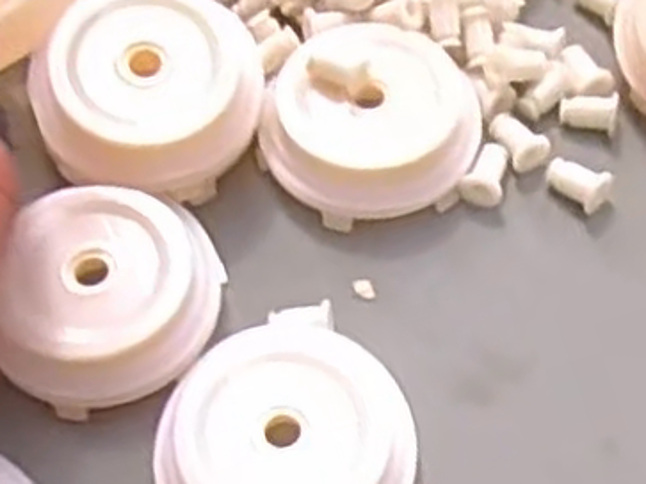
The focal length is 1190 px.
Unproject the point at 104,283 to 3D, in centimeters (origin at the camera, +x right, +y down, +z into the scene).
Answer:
(-5.2, 1.0, 28.6)

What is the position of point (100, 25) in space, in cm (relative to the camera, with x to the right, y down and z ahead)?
(-5.6, -5.4, 30.4)

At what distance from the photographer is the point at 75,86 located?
0.978 feet

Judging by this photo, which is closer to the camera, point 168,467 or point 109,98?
point 168,467

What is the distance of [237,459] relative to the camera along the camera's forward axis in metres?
0.260

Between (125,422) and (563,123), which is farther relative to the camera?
(563,123)

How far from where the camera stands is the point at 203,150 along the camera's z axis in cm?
30.5

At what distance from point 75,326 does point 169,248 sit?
3.0 cm

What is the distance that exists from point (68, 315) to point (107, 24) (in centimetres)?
7.6

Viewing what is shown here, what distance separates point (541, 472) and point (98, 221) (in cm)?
12.2

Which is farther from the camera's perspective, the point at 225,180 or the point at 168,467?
the point at 225,180

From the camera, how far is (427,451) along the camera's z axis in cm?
27.8

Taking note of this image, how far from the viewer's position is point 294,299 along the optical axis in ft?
0.982

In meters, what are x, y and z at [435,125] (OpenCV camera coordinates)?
(0.029, -0.030, 0.313)

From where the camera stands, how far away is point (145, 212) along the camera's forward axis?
291 mm

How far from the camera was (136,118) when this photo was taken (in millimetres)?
300

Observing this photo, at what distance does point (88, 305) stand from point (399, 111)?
9.5 cm

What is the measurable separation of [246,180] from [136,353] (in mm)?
64

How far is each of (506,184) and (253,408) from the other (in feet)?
0.319

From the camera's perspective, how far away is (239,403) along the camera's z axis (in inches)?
10.47

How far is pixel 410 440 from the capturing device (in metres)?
0.271
